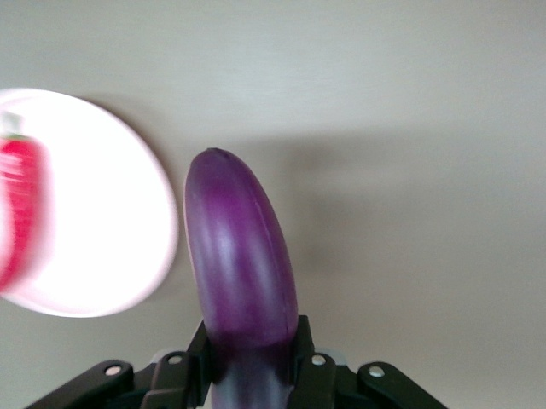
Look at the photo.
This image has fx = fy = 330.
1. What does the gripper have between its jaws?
a purple eggplant
2. Can you tell me which is farther away, the eggplant at (x=240, y=273) or the pink plate at (x=95, y=212)? Use a full sentence.
Looking at the eggplant at (x=240, y=273) and the pink plate at (x=95, y=212), the one further back is the pink plate.
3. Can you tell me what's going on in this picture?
A black gripper has its jaws around a purple eggplant above a plain pale surface, with a red pepper-like item on a pale pinkish-white plate at the left edge.
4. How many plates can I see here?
one
